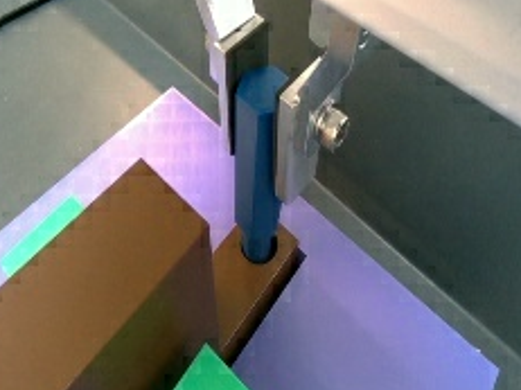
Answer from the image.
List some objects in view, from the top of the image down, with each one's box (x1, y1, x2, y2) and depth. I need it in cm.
- green block: [0, 196, 83, 277]; 13.0 cm
- brown rectangular block: [214, 225, 302, 363]; 16.9 cm

